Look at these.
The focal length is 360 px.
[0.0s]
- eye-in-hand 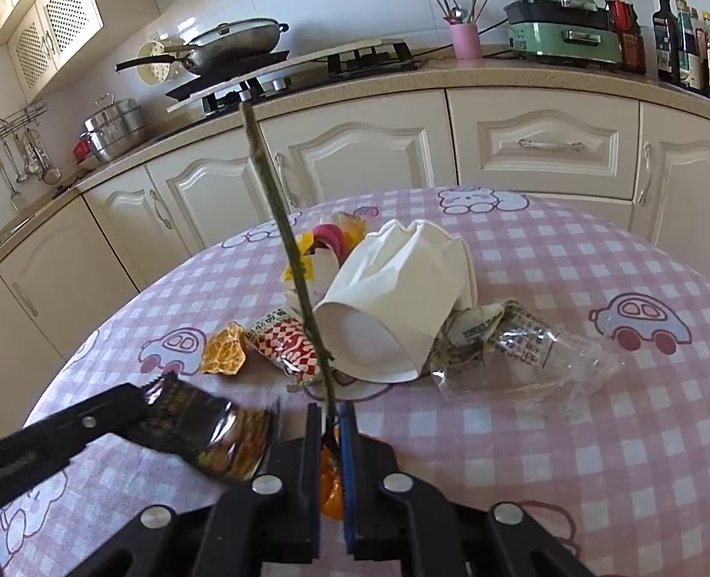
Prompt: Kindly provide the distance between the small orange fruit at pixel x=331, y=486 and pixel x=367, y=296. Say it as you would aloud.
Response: Seven centimetres.

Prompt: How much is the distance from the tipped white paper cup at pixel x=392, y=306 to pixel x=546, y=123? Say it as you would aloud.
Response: Sixty-five centimetres.

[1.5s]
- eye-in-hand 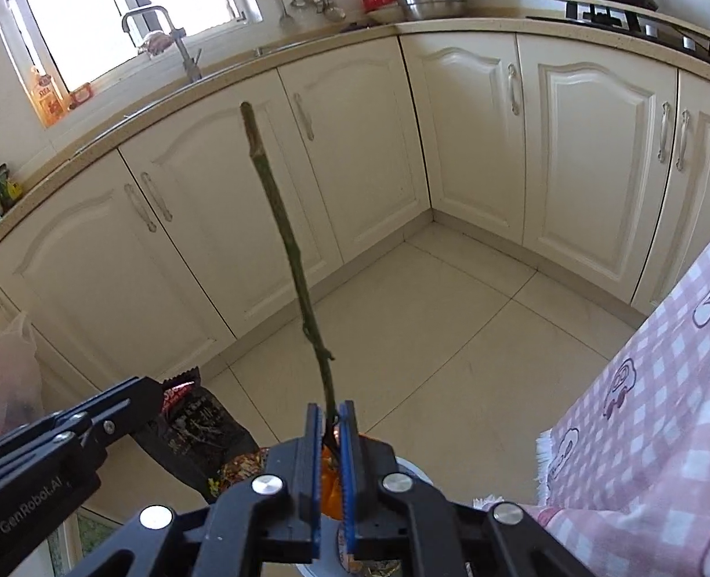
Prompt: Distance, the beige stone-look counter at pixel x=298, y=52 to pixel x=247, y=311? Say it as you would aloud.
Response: Seventy-six centimetres.

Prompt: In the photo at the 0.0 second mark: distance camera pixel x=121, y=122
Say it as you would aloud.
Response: One hundred seventeen centimetres.

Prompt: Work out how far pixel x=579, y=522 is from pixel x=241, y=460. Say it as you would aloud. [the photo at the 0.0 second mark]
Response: Fifteen centimetres.

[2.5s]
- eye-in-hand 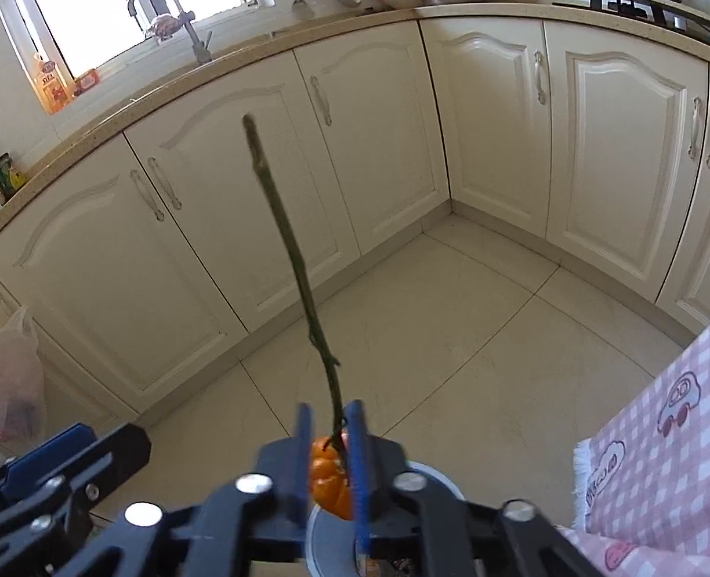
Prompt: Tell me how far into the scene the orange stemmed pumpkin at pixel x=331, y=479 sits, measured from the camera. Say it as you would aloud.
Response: Eleven centimetres.

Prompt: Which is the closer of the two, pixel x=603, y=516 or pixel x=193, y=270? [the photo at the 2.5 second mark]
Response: Pixel x=603, y=516.

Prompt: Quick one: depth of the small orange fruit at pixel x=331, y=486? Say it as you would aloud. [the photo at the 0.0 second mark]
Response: Twelve centimetres.

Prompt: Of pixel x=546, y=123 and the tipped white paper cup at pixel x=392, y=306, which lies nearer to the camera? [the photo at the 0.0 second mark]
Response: The tipped white paper cup at pixel x=392, y=306.

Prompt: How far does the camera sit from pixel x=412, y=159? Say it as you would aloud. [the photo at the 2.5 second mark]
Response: One hundred eleven centimetres.

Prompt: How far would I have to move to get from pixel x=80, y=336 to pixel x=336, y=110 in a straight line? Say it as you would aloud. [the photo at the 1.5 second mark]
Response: Ninety-three centimetres.

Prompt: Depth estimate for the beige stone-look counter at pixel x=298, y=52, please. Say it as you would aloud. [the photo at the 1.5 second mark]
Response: Seventy-eight centimetres.

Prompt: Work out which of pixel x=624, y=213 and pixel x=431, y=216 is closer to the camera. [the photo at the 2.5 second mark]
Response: Pixel x=624, y=213.

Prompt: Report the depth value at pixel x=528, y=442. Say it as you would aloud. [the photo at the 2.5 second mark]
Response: Sixty-nine centimetres.

